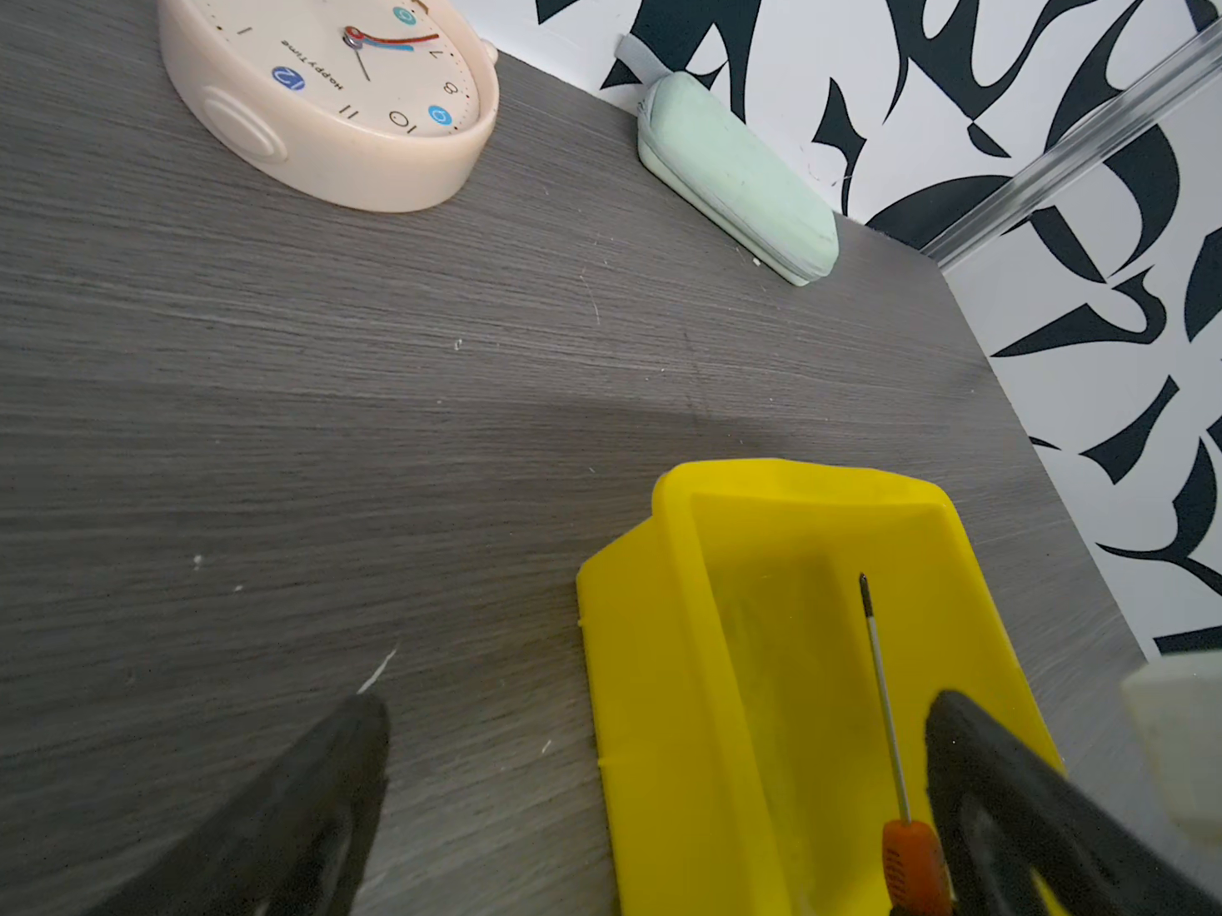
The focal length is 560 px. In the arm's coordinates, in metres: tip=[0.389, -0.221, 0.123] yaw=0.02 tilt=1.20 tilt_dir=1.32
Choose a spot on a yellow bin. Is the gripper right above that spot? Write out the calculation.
Yellow bin: at (743, 761)
Spot straight below the gripper: (428, 797)
Offset right in the image ≈ 0.054 m
Offset up in the image ≈ 0.004 m
Image right, in the arm's axes = (cos(yaw), sin(yaw)) = (cos(0.02), sin(0.02)) = (1.000, 0.020)
Image up, in the arm's axes = (-sin(yaw), cos(yaw)) = (-0.020, 1.000)
Move = offset right × image right + offset up × image up = 0.054 × (1.000, 0.020) + 0.004 × (-0.020, 1.000) = (0.054, 0.005) m
Goal = tip + move = (0.389, -0.221) + (0.054, 0.005) = (0.443, -0.216) m
Length of the move = √(0.054² + 0.005²) = 0.054 m
Lined up (within 0.02 m)? 0.054 ≥ 0.02, so no
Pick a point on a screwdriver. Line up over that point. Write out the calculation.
Screwdriver: at (910, 844)
Spot straight below the gripper: (428, 797)
Offset right in the image ≈ 0.132 m
Offset up in the image ≈ -0.011 m
Image right, in the arm's axes = (cos(yaw), sin(yaw)) = (cos(0.02), sin(0.02)) = (1.000, 0.020)
Image up, in the arm's axes = (-sin(yaw), cos(yaw)) = (-0.020, 1.000)
Move = offset right × image right + offset up × image up = 0.132 × (1.000, 0.020) + (-0.011) × (-0.020, 1.000) = (0.132, -0.008) m
Goal = tip + move = (0.389, -0.221) + (0.132, -0.008) = (0.521, -0.229) m
Length of the move = √(0.132² + (-0.008)²) = 0.132 m
Lined up before the move (within 0.02 m)? 0.132 ≥ 0.02, so no
